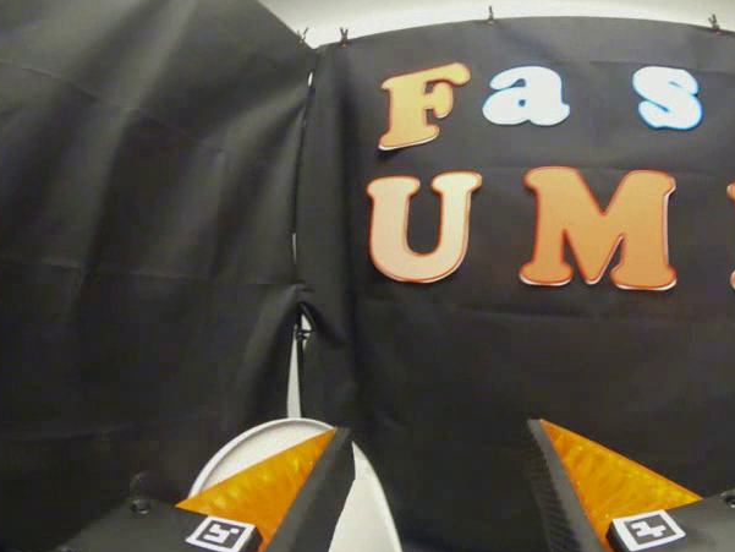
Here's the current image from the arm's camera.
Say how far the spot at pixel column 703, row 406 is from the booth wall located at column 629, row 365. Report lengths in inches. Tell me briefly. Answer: Approximately 9.2 inches.
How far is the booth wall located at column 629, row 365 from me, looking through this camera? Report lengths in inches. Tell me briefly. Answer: Close to 28.9 inches.
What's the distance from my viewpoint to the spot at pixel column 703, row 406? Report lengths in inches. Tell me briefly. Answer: Estimated at 24.6 inches.
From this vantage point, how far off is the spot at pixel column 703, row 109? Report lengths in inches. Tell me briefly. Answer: Estimated at 26.9 inches.
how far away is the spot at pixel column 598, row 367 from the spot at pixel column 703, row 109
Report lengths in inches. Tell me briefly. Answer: Straight line: 32.8 inches.
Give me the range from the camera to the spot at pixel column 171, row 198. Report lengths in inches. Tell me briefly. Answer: Depth: 34.9 inches.
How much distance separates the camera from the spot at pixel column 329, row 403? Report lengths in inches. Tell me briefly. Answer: Around 47.5 inches.
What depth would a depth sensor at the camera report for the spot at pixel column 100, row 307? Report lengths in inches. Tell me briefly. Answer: Somewhere near 28.1 inches.
